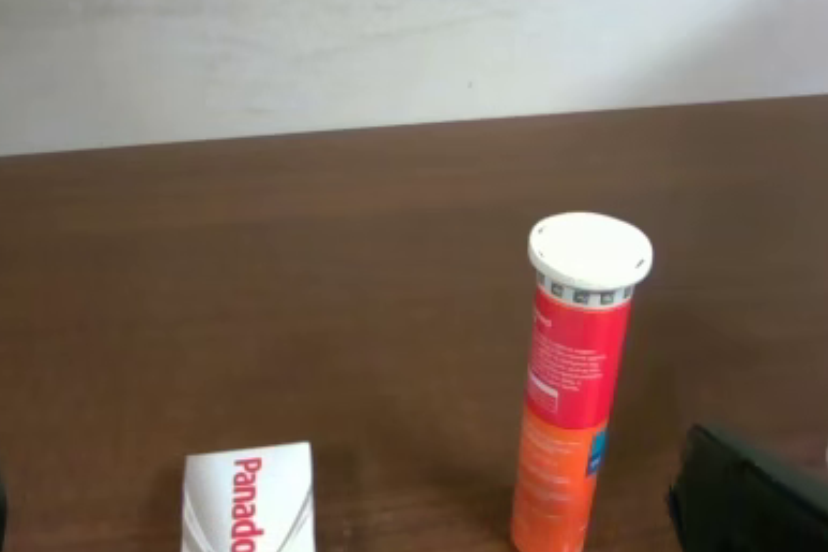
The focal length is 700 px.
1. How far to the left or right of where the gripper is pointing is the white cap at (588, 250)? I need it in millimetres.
71 to the right
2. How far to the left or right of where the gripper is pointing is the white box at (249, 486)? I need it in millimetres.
35 to the left
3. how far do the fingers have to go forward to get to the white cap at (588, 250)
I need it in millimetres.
105
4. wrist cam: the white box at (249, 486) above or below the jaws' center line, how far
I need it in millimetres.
134 down
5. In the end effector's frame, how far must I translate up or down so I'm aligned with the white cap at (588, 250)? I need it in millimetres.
24 down
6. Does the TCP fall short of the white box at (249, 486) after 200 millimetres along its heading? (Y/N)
N
